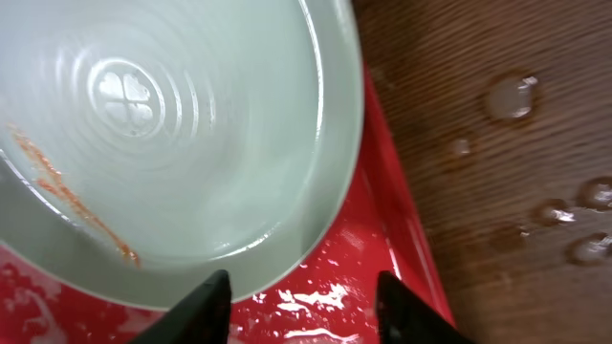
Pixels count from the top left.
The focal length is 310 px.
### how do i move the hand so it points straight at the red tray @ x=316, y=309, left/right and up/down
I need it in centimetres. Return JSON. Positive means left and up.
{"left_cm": -0.6, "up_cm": -5.1}

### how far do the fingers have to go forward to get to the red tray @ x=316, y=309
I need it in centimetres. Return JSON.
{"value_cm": 3.6}

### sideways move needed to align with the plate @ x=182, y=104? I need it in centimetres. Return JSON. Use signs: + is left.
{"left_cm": 5.0}

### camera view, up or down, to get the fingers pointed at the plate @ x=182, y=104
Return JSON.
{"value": "up"}

